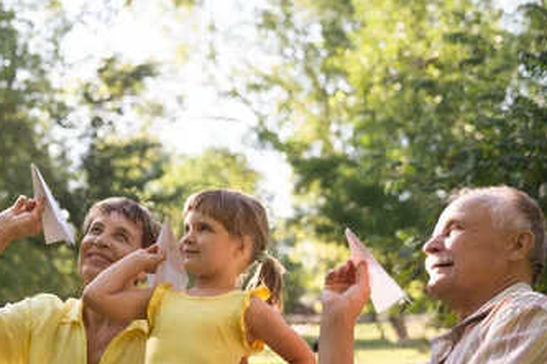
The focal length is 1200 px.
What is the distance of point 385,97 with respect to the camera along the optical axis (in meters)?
20.2

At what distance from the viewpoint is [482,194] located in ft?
9.99

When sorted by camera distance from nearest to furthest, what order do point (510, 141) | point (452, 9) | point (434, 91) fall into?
point (510, 141) < point (434, 91) < point (452, 9)

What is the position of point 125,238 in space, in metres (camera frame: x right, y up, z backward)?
(-0.51, -0.19, -4.07)

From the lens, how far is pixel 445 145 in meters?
9.85

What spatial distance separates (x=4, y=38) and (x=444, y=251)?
82.2 feet

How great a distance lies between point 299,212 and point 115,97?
5881 millimetres

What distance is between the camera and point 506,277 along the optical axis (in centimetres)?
300

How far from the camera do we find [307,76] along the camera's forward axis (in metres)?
35.7

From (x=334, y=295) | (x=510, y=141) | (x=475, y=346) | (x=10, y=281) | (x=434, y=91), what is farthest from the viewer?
(x=10, y=281)

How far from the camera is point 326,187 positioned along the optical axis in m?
23.4

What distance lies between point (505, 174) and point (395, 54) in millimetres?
12550

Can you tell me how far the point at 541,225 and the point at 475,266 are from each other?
0.67ft

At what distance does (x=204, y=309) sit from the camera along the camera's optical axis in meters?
3.70

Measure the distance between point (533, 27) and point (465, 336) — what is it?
6895 mm

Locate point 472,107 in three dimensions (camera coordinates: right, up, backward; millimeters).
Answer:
(1723, 646, -10554)

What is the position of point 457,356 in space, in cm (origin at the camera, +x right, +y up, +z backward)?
(42, -40, -275)

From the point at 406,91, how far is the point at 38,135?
37.1ft

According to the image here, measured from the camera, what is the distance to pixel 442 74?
15.5 m

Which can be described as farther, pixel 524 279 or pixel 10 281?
pixel 10 281

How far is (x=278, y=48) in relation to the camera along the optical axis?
1429 inches

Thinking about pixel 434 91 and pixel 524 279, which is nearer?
pixel 524 279
